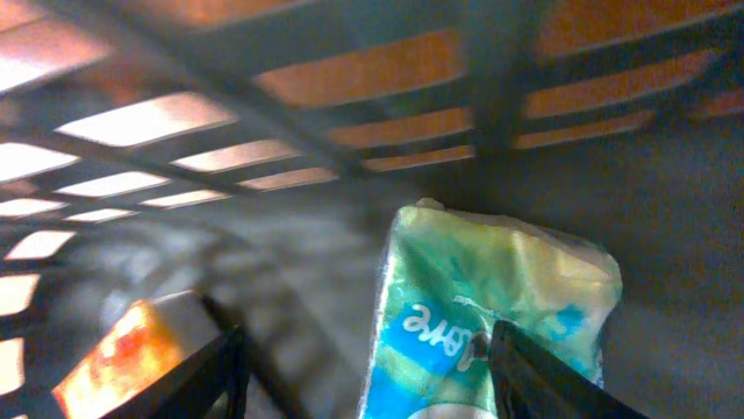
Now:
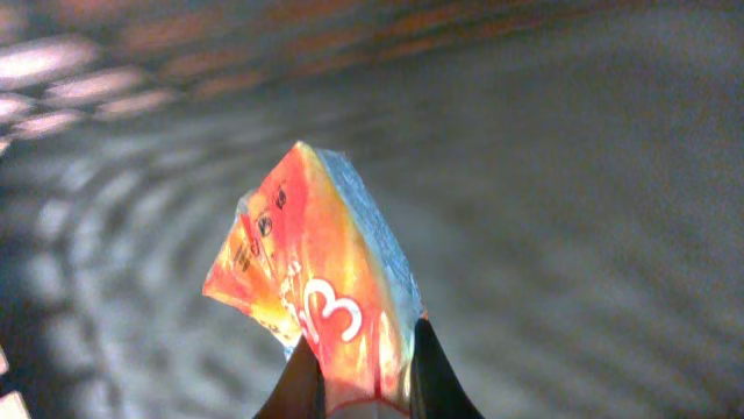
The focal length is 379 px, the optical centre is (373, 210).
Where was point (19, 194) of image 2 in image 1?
[90, 279]
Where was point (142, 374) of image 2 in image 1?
out of view
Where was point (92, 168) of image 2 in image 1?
[154, 259]
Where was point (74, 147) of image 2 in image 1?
[139, 236]
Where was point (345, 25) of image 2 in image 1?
[430, 102]
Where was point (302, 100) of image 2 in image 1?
[389, 202]
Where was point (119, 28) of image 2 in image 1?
[41, 121]
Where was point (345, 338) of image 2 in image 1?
moved
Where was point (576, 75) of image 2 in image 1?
out of view
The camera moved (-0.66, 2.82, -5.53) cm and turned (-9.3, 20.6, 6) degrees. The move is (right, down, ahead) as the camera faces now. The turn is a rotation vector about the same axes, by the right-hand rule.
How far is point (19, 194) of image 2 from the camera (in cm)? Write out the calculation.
In image 1: (90, 279)
Lens distortion: small
Corrected for the turn = (90, 279) rotated by (9.3, -20.6, -6) degrees = (-190, 284)
Shift in x = -190 − 19 = -209 px
Pixels from centre = -190 − 373 = -563 px
Depth = (focal length × move right − pixels from centre × move ahead) ÷ shift = (379 × (-0.66) − (-563) × (-5.53)) ÷ (-209) = (-250.14 − 3113.39) ÷ (-209) = -3363.53 ÷ (-209) = 16.1 cm
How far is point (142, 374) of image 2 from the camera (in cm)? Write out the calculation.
In image 1: out of view, so can't triangulate
Depth ≈ 18.4 cm
